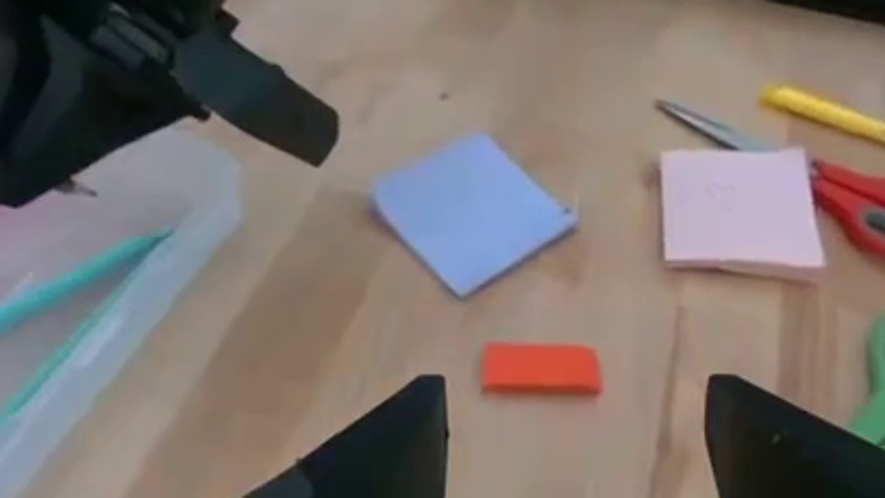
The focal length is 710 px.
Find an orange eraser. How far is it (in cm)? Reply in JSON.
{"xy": [522, 366], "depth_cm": 29.5}
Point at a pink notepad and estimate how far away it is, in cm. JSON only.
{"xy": [736, 194], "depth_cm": 36.0}
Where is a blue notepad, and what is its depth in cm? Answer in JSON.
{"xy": [464, 205], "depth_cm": 35.2}
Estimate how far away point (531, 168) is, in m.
0.380
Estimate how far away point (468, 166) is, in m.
0.366
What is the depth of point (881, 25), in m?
0.499
